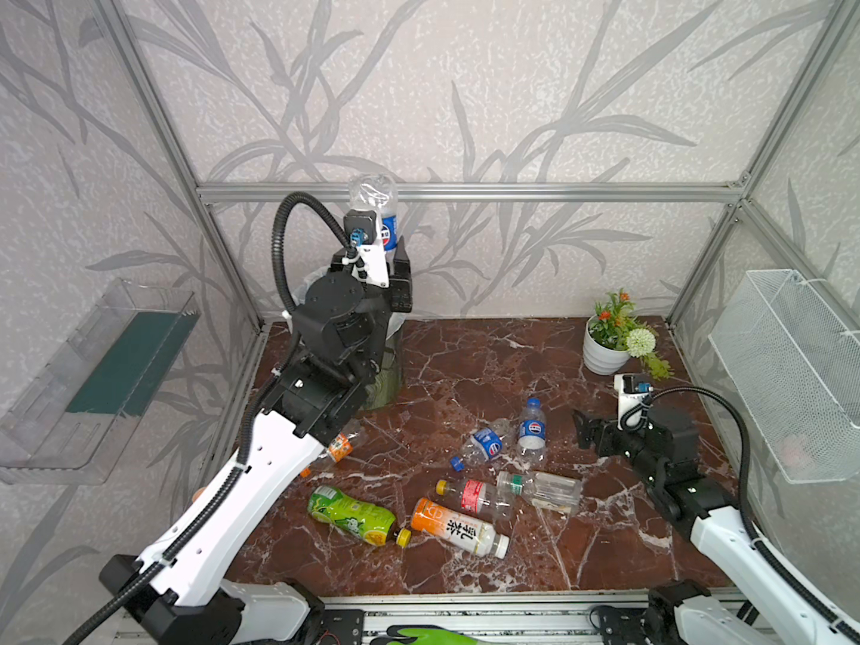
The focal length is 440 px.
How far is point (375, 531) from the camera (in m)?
0.812
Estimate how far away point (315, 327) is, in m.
0.406
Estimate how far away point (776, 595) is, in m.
0.463
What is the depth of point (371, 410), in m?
1.042
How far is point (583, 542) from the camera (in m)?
0.850
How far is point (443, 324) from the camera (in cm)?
123.0
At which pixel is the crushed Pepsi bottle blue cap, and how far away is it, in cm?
(486, 443), 94.0 cm
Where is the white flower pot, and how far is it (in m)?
(602, 359), 1.053 m
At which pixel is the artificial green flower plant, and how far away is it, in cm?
(616, 322), 100.9 cm
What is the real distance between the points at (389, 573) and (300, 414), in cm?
51.0
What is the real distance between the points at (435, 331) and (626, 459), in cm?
65.3
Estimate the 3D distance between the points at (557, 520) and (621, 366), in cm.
42.7
